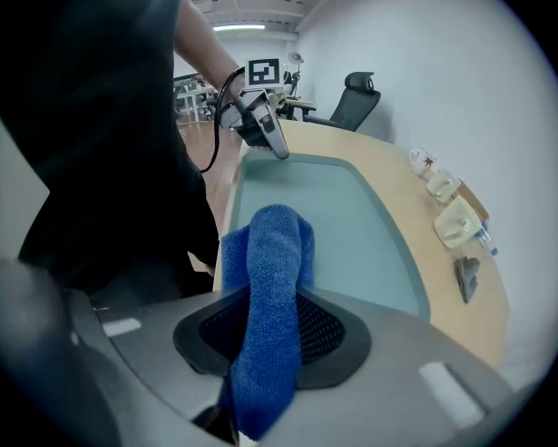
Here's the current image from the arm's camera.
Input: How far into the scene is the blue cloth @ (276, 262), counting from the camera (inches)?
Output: 3.9 in
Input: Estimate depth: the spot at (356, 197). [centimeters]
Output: 23.1 cm
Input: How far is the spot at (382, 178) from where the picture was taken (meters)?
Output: 0.297 m
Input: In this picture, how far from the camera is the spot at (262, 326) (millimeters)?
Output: 78 mm
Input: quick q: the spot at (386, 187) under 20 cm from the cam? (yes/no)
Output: no
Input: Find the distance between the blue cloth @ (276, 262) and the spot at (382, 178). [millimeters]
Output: 366 mm
